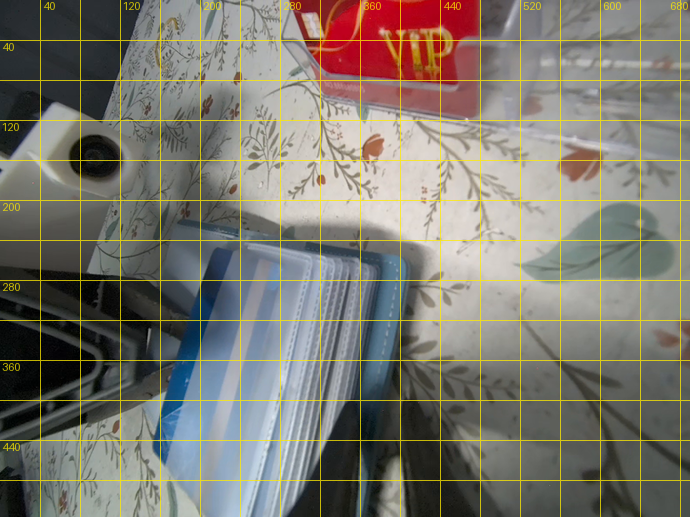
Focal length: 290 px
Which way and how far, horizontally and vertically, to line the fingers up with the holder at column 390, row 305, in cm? Needs 0.4 cm right and 2.8 cm up to point at the holder at column 390, row 305.
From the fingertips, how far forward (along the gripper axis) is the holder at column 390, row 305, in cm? Roughly 2.0 cm.
